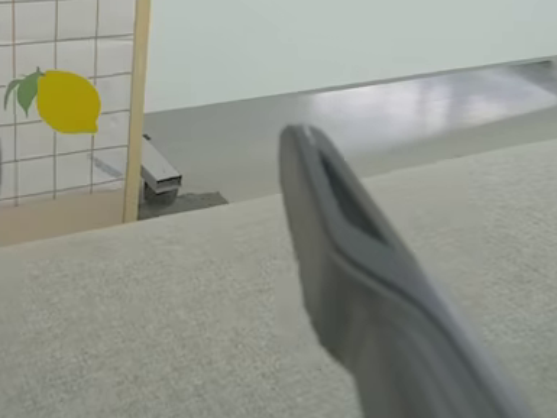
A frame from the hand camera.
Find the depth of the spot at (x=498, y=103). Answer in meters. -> 1.463m
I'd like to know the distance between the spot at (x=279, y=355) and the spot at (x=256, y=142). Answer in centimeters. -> 92.0cm
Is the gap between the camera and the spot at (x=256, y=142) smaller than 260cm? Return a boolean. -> True
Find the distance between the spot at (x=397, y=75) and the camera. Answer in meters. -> 1.298m
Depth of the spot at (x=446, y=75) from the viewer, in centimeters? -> 150.0cm
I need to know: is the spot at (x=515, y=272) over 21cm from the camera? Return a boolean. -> True
